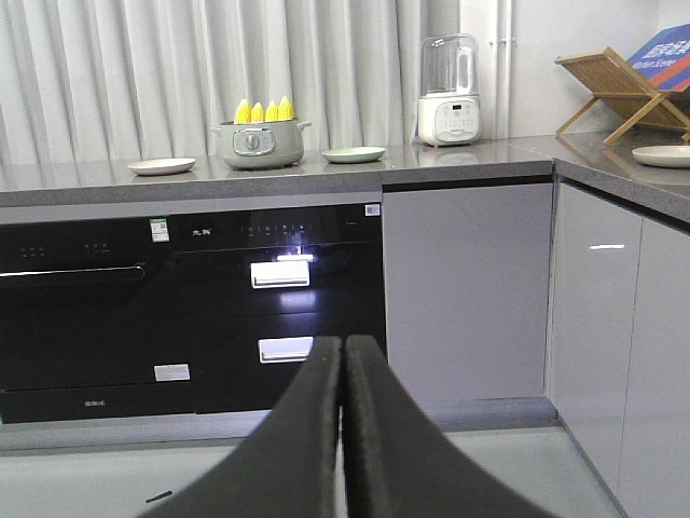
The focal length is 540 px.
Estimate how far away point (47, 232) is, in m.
1.481
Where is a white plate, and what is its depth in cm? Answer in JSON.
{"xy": [662, 157], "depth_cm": 115.7}
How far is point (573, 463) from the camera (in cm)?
148.2
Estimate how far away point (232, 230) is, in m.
1.484
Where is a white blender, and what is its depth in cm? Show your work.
Pixel: (449, 93)
Endpoints: (419, 90), (478, 90)
Apparent span = 478 - 419 = 59 px
Actual span ≈ 21.4 cm
Depth = focal length * actual span / apparent span = 540 * 21.4 / 59 = 195.9 cm
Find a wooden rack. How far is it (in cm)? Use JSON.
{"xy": [625, 93], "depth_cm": 165.7}
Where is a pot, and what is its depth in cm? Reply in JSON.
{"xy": [259, 145], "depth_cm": 150.7}
